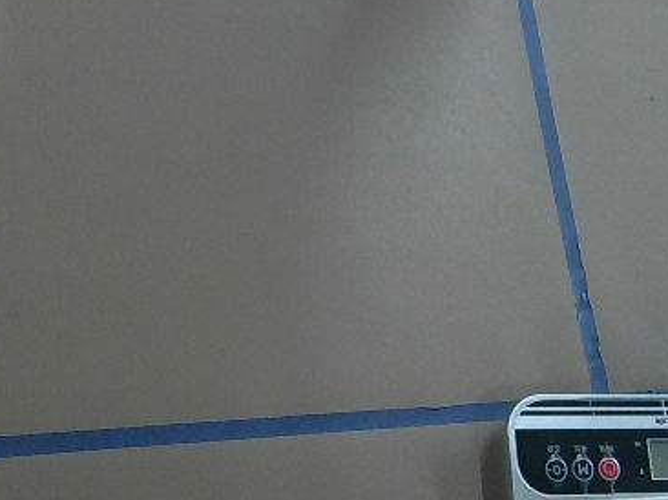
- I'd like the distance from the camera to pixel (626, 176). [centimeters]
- About 51.5 centimeters.
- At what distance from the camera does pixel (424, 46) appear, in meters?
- 0.515 meters, roughly.
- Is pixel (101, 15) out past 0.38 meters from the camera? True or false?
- true
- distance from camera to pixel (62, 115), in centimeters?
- The camera is 45.2 centimeters from pixel (62, 115).
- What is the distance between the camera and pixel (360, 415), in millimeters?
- Pixel (360, 415) sits about 430 millimeters away.
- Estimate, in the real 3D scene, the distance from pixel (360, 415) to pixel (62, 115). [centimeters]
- Roughly 22.0 centimeters.
